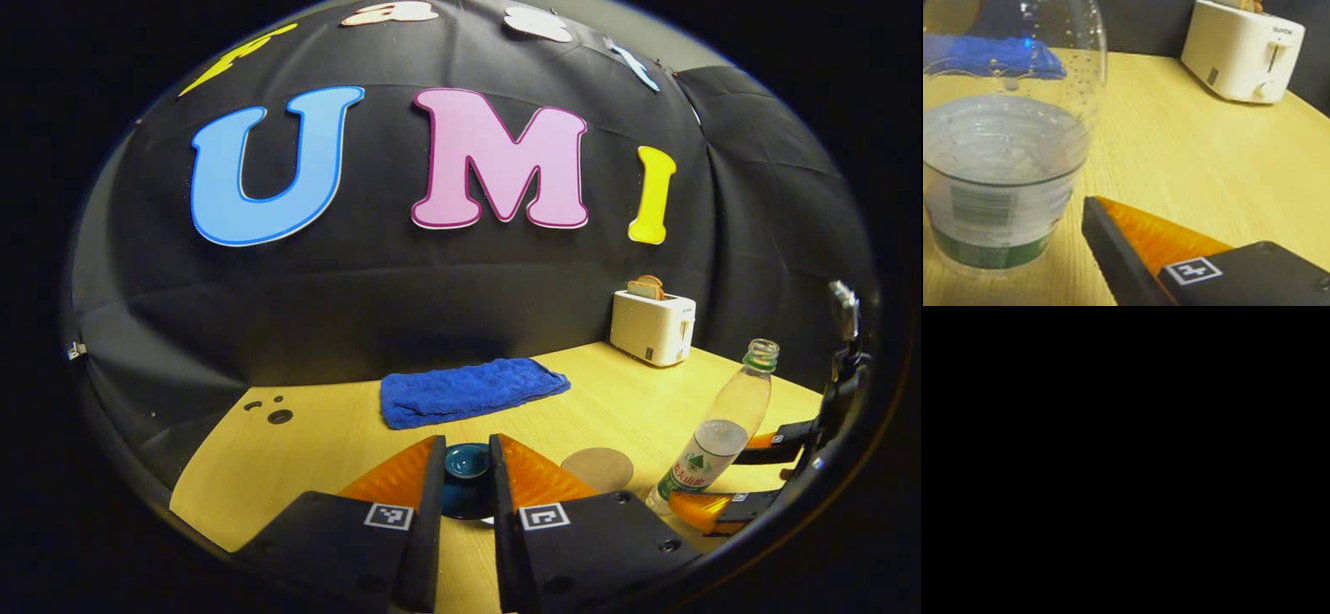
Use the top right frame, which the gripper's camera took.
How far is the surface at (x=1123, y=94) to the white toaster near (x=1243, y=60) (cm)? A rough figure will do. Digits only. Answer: 23
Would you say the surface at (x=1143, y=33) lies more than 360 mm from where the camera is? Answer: yes
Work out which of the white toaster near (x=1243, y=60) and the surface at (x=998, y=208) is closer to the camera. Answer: surface at (x=998, y=208)
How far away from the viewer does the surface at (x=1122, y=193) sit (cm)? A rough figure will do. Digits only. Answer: 26
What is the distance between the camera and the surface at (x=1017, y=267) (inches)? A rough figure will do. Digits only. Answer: 6
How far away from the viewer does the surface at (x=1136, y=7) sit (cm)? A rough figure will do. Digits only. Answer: 53
